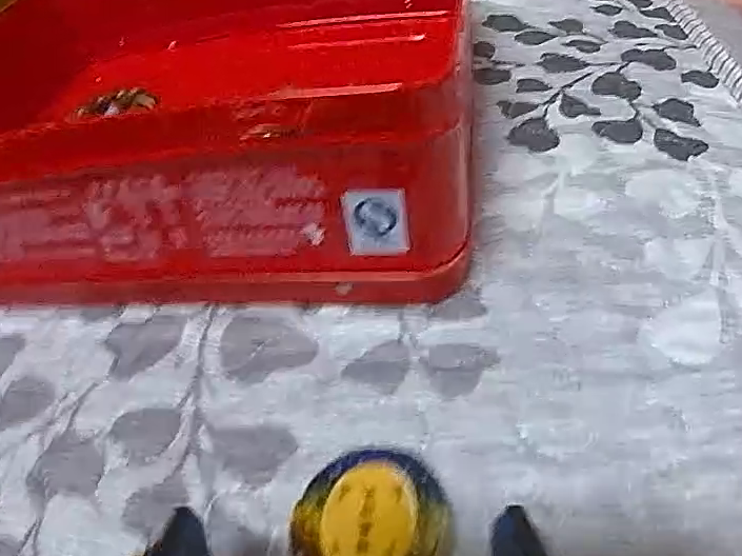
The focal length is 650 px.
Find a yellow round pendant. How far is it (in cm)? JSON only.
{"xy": [374, 522], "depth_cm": 12.8}
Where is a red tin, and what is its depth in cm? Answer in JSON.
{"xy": [297, 161], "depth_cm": 15.0}
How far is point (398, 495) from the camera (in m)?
0.130
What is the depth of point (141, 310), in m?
0.197
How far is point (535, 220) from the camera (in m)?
0.197
